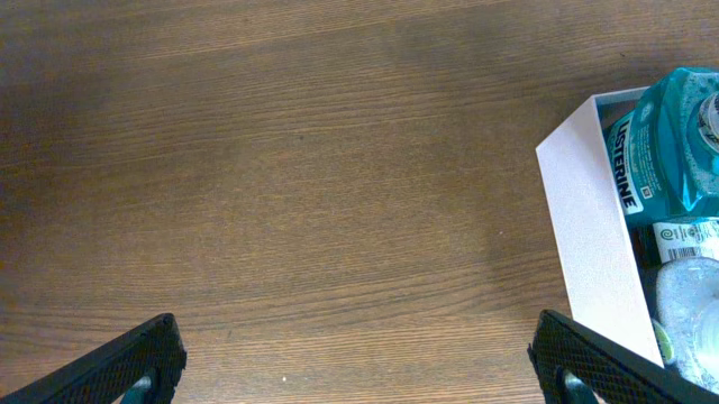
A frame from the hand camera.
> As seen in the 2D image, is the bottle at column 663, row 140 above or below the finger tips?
Above.
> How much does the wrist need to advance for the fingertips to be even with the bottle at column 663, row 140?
10.5 cm.
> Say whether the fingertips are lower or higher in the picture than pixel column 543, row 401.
Higher.
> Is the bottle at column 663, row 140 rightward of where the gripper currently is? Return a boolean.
True
